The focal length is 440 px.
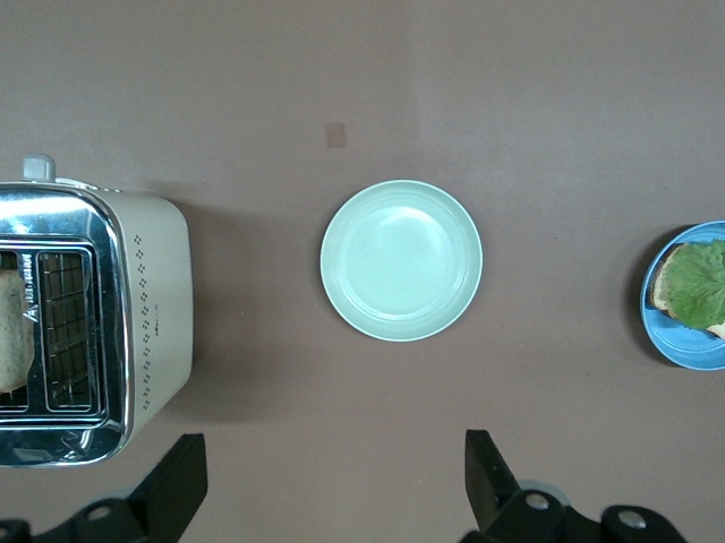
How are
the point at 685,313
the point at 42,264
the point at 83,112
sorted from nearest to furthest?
the point at 42,264, the point at 83,112, the point at 685,313

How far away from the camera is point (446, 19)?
1.721 feet

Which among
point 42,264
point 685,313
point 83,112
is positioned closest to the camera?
point 42,264

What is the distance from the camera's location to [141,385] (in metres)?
0.40

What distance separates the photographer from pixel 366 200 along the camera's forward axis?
530 millimetres

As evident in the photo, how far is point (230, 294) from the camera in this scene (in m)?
0.55

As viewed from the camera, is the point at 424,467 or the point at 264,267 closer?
the point at 264,267

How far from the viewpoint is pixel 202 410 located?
0.57 m

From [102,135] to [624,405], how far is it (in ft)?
2.50

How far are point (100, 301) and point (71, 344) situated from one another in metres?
0.07

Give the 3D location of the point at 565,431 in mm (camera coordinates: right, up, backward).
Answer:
(276, -215, -603)

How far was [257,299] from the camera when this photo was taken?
0.56 metres

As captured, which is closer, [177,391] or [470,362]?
[177,391]

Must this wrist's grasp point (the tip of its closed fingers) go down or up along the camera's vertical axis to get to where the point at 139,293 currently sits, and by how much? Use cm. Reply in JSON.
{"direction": "up", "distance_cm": 4.7}

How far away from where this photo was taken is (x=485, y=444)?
13.6 cm

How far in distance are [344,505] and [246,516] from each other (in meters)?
0.14

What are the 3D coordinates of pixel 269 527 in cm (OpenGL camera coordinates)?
(-13.4, -34.6, -60.0)

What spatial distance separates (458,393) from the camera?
58.7cm

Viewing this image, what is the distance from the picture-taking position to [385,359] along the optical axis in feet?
1.89

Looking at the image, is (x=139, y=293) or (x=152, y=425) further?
(x=152, y=425)

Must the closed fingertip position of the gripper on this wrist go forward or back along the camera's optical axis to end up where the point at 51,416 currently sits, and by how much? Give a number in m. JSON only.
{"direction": "forward", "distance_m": 0.214}

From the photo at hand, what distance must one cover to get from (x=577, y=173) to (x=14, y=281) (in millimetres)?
614

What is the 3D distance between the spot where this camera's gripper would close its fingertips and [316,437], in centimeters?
45.1

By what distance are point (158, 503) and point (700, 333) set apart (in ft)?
2.28

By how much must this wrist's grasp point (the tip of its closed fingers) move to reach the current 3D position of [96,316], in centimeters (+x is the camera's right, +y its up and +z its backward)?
(-21.7, 2.9, -20.4)

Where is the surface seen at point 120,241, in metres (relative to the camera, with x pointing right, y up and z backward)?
(-0.207, 0.030, -0.368)

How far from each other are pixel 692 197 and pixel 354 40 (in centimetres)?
47.9
